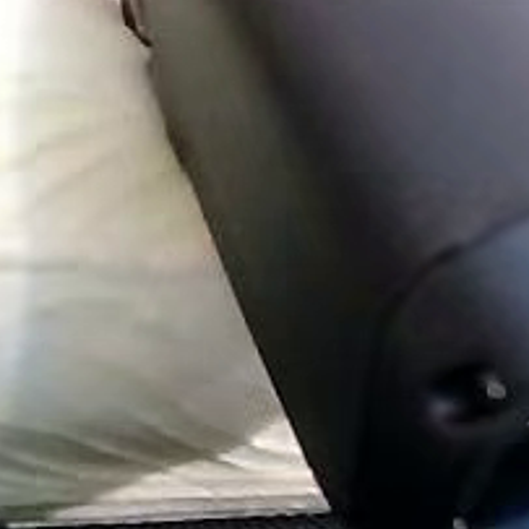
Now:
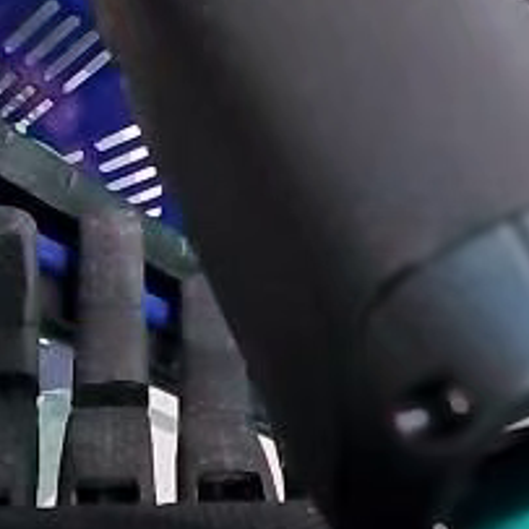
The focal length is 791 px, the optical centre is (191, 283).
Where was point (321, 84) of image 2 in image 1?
moved
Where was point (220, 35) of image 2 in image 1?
on the gripper
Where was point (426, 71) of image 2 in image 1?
moved
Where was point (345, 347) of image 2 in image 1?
on the gripper
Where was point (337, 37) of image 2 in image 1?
moved
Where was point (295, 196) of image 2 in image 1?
on the gripper
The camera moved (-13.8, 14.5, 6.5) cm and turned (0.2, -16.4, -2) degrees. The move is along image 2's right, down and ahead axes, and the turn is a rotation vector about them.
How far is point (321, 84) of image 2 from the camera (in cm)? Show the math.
Match in image 1: it moved, so can't triangulate
Depth by eye: about 5.5 cm
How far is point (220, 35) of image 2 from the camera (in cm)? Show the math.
Match in image 1: it moves with the camera, so can't triangulate
Depth by eye: about 6.0 cm
